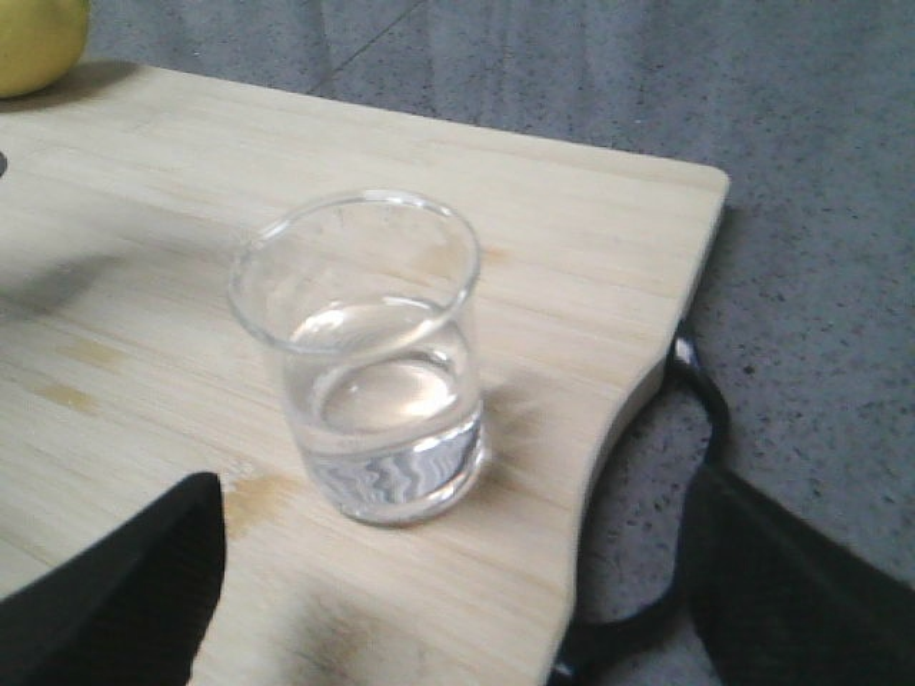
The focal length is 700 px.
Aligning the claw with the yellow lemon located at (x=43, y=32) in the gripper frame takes 7 inches to the left and 3 inches up.
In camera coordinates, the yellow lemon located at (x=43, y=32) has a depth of 12 inches.
